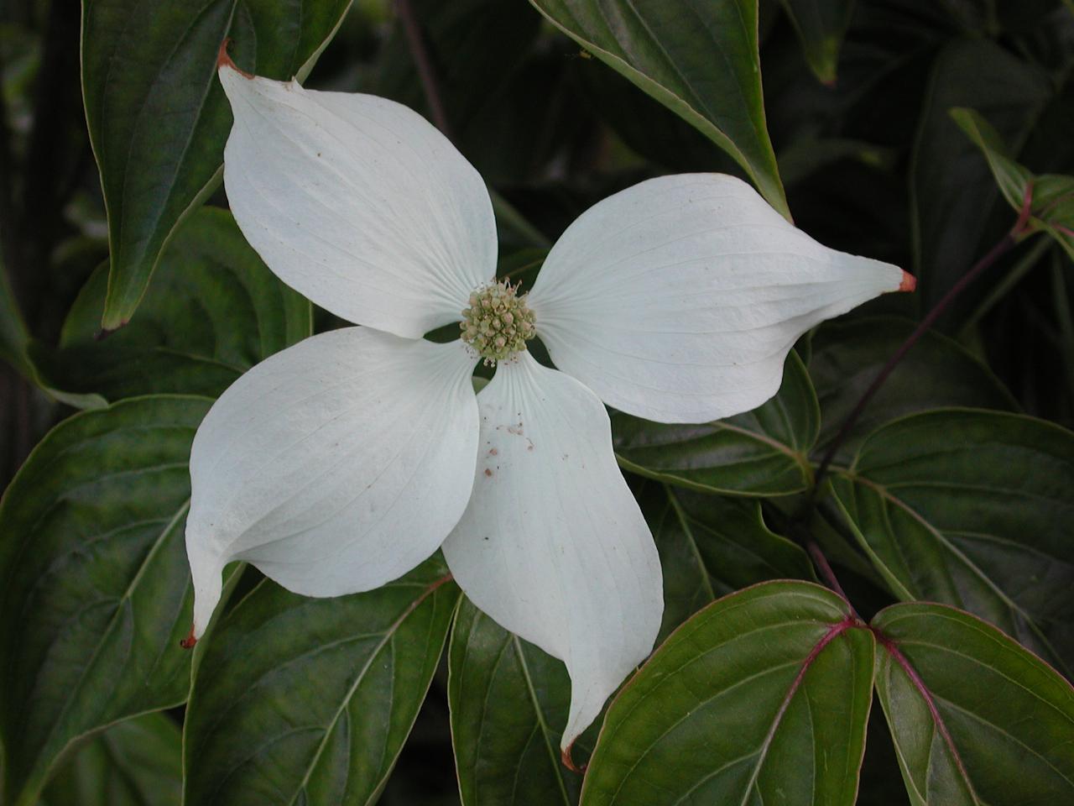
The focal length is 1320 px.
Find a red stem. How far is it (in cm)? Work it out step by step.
Position in the image: (914, 340)
Edges: (811, 499), (1028, 206)
Size in pixels = sqrt((1028 - 811)^2 + (499 - 206)^2) = 365 px
Real size: about 4.7 cm
Distance from the camera = focal length * real size / size in pixels = 1320 * 4.7 / 365 = 17.0 cm
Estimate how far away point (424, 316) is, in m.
0.159
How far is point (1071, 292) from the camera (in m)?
0.213
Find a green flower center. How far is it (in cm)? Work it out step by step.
Position in the image: (497, 322)
Edges: (495, 363), (499, 280)
Size in pixels = sqrt((499 - 495)^2 + (363 - 280)^2) = 83 px
Real size: about 1.0 cm
Distance from the camera = focal length * real size / size in pixels = 1320 * 1.0 / 83 = 15.9 cm
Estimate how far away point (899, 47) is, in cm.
24.2
